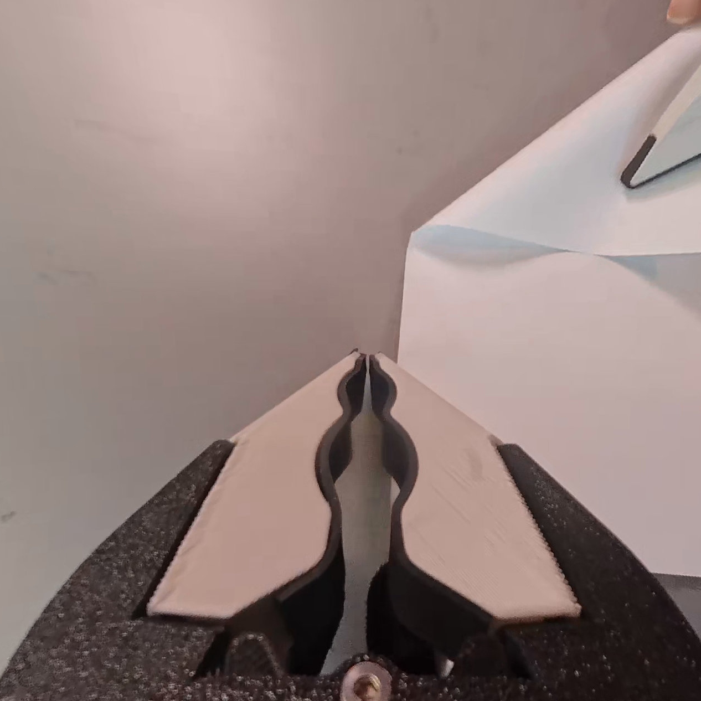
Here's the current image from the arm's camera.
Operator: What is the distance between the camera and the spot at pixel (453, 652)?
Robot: roughly 6.5 centimeters
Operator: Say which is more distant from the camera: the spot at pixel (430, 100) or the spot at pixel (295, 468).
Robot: the spot at pixel (430, 100)
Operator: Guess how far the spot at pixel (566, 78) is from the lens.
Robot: roughly 17.9 centimeters
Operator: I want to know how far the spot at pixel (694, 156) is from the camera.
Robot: roughly 14.7 centimeters
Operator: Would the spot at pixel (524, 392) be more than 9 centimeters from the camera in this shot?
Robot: yes
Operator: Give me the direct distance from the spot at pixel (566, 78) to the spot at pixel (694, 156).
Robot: roughly 5.8 centimeters
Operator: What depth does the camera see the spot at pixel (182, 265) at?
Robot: roughly 17.5 centimeters
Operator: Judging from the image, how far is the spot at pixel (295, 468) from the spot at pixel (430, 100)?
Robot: roughly 15.5 centimeters
